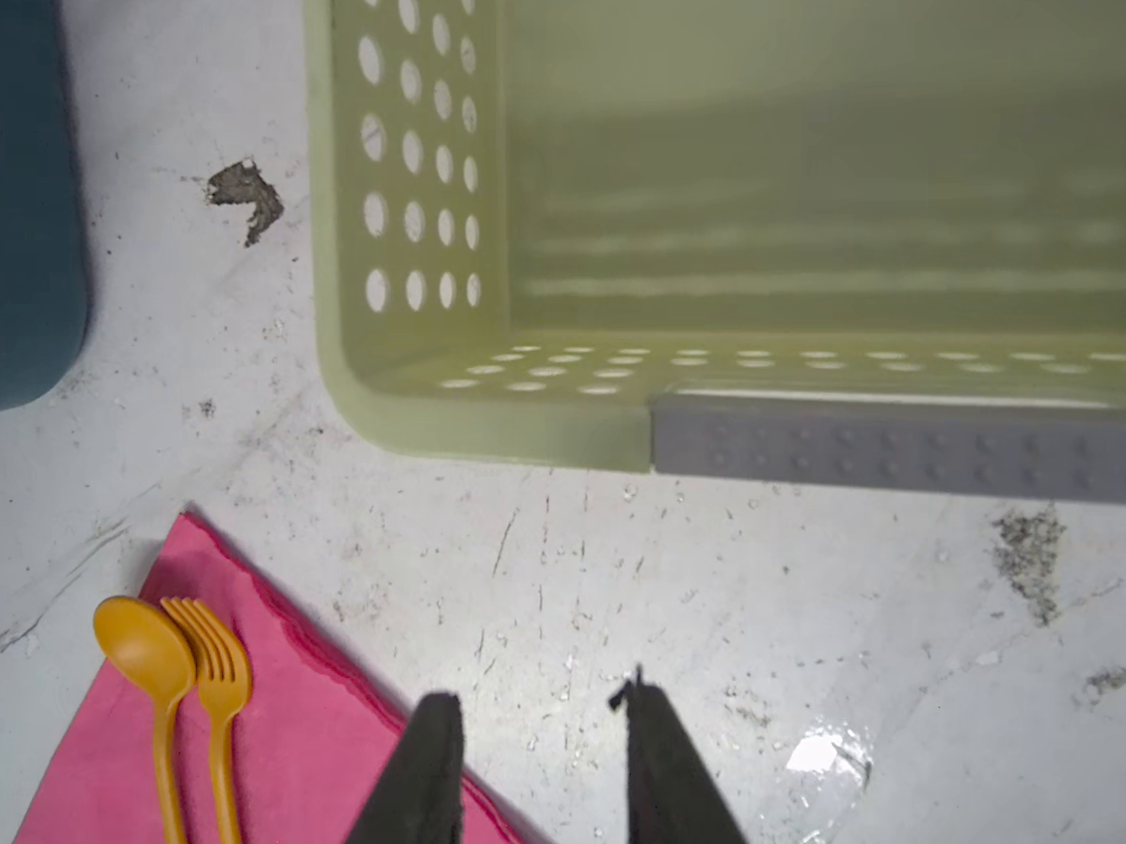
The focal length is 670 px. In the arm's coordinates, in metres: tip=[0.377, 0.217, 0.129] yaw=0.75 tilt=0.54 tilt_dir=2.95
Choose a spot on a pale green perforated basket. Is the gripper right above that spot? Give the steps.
Pale green perforated basket: pixel (419, 403)
Going straight down, the gripper lands at: (650, 507)
Offset right in the picture ~ -0.030 m
Offset up in the picture ~ 0.039 m
Picture right, in the arm's axes = (cos(yaw), sin(yaw)) = (cos(0.75), sin(0.75)) = (0.732, 0.682)
Picture up, in the arm's axes = (-sin(yaw), cos(yaw)) = (-0.682, 0.732)
Move = offset right * picture right + offset up * picture up = -0.030 * (0.732, 0.682) + 0.039 * (-0.682, 0.732) = (-0.049, 0.008) m
Target = tip + move = (0.377, 0.217) + (-0.049, 0.008) = (0.328, 0.225) m
Length of the move = sqrt((-0.049)**2 + 0.008**2) = 0.050 m
Lined up (within 0.02 m)? 0.050 >= 0.02, so no
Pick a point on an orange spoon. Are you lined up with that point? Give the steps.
Orange spoon: pixel (145, 651)
Going straight down, the gripper lands at: (650, 507)
Offset right in the picture ~ -0.180 m
Offset up in the picture ~ -0.059 m
Picture right, in the arm's axes = (cos(yaw), sin(yaw)) = (cos(0.75), sin(0.75)) = (0.732, 0.682)
Picture up, in the arm's axes = (-sin(yaw), cos(yaw)) = (-0.682, 0.732)
Move = offset right * picture right + offset up * picture up = -0.180 * (0.732, 0.682) + (-0.059) * (-0.682, 0.732) = (-0.092, -0.166) m
Target = tip + move = (0.377, 0.217) + (-0.092, -0.166) = (0.285, 0.051) m
Length of the move = sqrt((-0.092)**2 + (-0.166)**2) = 0.190 m
Lined up (within 0.02 m)? 0.190 >= 0.02, so no
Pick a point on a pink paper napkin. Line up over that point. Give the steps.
Pink paper napkin: pixel (315, 796)
Going straight down, the gripper lands at: (650, 507)
Offset right in the picture ~ -0.117 m
Offset up in the picture ~ -0.105 m
Picture right, in the arm's axes = (cos(yaw), sin(yaw)) = (cos(0.75), sin(0.75)) = (0.732, 0.682)
Picture up, in the arm's axes = (-sin(yaw), cos(yaw)) = (-0.682, 0.732)
Move = offset right * picture right + offset up * picture up = -0.117 * (0.732, 0.682) + (-0.105) * (-0.682, 0.732) = (-0.014, -0.157) m
Target = tip + move = (0.377, 0.217) + (-0.014, -0.157) = (0.363, 0.060) m
Length of the move = sqrt((-0.014)**2 + (-0.157)**2) = 0.158 m
Lined up before moving (within 0.02 m)? 0.158 >= 0.02, so no
